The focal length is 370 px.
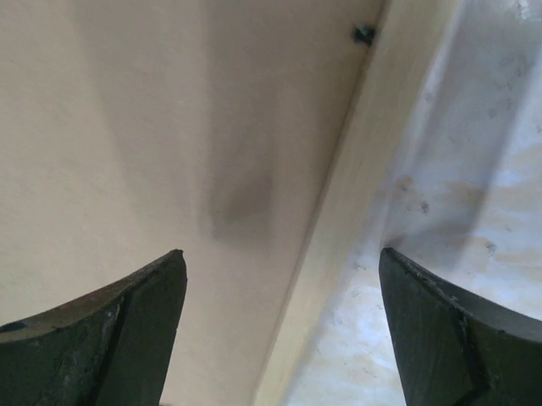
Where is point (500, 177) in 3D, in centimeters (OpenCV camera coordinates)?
(7.5, -0.8, 11.4)

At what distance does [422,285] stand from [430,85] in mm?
59

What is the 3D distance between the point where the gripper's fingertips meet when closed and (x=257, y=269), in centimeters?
3.0

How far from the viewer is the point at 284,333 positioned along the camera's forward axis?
0.200 m

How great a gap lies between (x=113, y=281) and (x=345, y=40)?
0.183 m

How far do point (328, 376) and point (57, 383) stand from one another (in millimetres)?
178

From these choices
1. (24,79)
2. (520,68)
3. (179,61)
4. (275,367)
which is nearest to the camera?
(520,68)

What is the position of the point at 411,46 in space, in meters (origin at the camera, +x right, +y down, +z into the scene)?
(0.040, -0.044, 0.101)

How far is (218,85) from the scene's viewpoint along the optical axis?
0.124 m

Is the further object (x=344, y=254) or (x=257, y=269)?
(x=257, y=269)

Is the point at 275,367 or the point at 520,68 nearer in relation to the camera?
the point at 520,68

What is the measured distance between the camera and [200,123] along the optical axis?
13.5cm

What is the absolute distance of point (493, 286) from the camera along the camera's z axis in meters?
0.140

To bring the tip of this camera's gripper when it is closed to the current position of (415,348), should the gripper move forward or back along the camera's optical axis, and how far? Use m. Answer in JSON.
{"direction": "back", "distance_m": 0.044}

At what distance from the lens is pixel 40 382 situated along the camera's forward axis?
6.3 centimetres

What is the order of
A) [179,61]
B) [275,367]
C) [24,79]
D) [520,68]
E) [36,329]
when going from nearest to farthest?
[36,329] < [520,68] < [179,61] < [24,79] < [275,367]

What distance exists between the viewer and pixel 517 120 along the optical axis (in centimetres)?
10.3

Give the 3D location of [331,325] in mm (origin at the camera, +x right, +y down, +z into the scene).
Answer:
(31, 62, 184)

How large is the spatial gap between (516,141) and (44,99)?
0.171 meters

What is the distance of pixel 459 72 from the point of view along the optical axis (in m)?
0.101

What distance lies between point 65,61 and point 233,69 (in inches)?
2.54

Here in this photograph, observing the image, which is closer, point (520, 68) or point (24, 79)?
point (520, 68)

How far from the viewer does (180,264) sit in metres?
0.140

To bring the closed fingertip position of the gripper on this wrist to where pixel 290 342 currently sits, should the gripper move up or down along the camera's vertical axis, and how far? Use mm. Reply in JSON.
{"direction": "down", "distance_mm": 56}

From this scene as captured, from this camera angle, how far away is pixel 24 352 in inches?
2.34

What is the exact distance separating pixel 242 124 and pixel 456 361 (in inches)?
3.79

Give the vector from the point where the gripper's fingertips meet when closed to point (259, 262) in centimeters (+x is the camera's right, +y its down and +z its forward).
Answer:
(-1.0, 0.6, 2.3)
